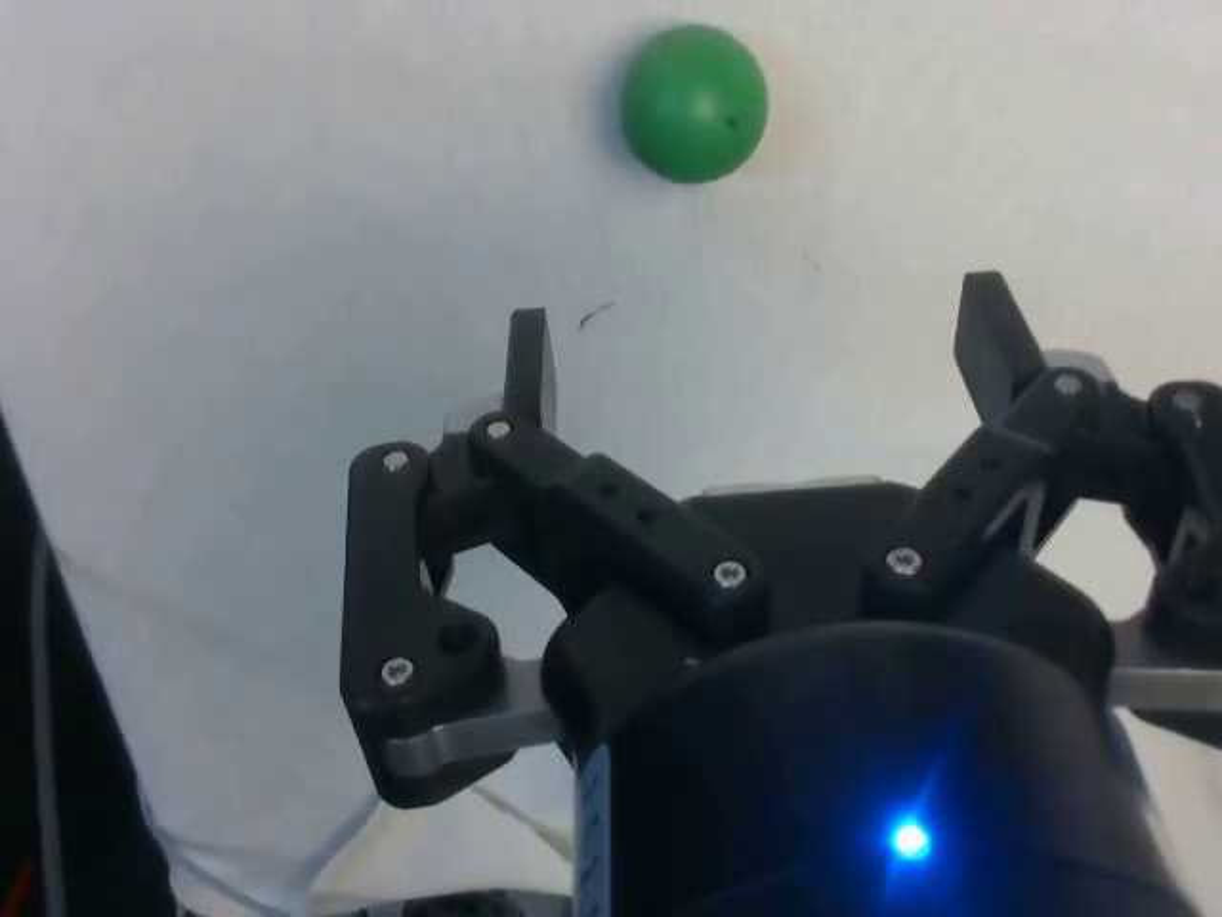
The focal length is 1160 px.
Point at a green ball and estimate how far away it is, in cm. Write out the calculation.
Position in the image: (692, 100)
Edges: (619, 103), (768, 103)
Apparent size = 768 - 619 = 149 px
True size ≈ 4.3 cm
Depth = focal length * true size / apparent size = 1160 * 4.3 / 149 = 33.5 cm
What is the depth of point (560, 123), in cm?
37.1
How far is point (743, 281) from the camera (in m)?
0.403
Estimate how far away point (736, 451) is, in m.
0.448
